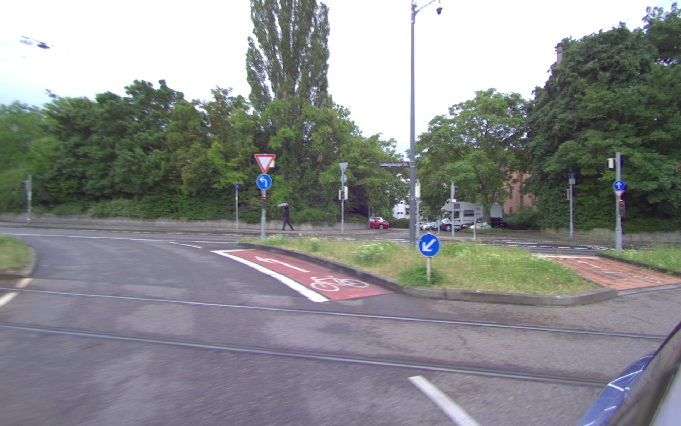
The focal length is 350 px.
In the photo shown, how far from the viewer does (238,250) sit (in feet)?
36.6

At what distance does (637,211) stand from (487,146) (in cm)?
1149

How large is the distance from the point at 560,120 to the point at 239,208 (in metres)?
21.0

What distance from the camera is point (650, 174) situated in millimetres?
17591

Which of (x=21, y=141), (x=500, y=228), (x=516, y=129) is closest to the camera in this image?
(x=500, y=228)

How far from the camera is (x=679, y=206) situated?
19487mm

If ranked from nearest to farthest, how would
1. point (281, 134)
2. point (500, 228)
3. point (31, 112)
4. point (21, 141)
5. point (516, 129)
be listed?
1. point (281, 134)
2. point (500, 228)
3. point (516, 129)
4. point (21, 141)
5. point (31, 112)

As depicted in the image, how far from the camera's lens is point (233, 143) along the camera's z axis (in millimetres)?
25210

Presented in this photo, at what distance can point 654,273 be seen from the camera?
26.7 feet

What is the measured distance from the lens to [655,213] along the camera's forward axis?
20.5 meters

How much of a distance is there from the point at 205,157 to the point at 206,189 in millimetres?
2398

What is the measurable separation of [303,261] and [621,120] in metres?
20.2

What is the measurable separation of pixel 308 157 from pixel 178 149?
880 cm

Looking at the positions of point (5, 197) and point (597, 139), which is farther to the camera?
point (5, 197)

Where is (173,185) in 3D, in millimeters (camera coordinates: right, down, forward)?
(-11201, -1584, 24336)

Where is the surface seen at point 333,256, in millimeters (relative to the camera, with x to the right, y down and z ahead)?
(-47, 1172, 9019)

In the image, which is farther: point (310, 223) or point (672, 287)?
point (310, 223)

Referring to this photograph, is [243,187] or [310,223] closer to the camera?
[310,223]

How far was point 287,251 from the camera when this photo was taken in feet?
34.7

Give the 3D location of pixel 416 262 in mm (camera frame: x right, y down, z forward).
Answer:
(1845, 1181, 8084)

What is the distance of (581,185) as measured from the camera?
68.9ft

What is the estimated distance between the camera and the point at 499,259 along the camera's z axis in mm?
8385

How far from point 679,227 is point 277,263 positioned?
23.5m
